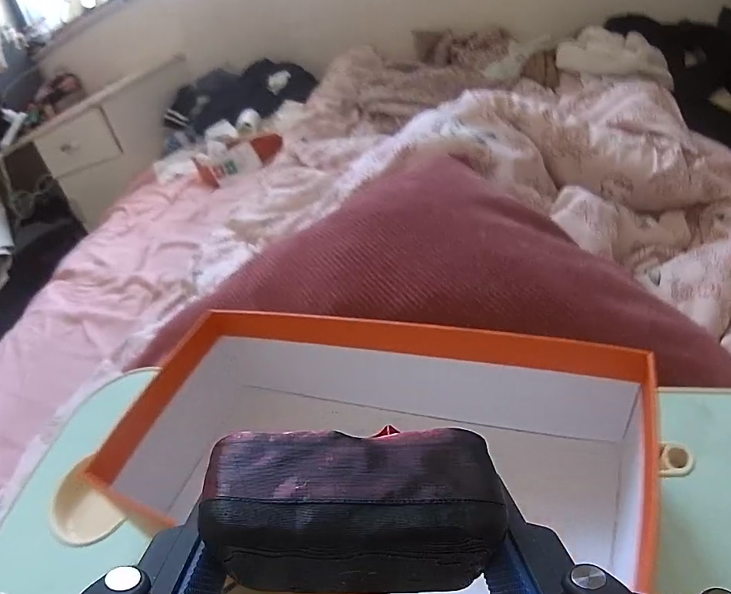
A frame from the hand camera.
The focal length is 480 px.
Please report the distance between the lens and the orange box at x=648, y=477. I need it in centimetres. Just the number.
14.4
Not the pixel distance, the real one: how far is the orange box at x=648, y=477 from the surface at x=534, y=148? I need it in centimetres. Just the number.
47.3
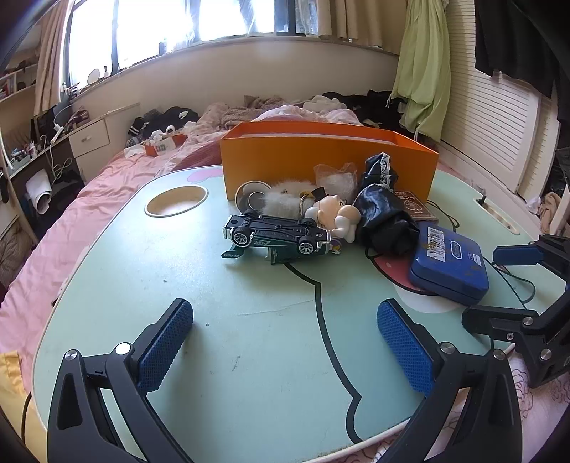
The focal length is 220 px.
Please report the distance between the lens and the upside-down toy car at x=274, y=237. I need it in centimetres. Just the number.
13.5
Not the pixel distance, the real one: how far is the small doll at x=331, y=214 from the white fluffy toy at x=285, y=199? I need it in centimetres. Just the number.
4.0
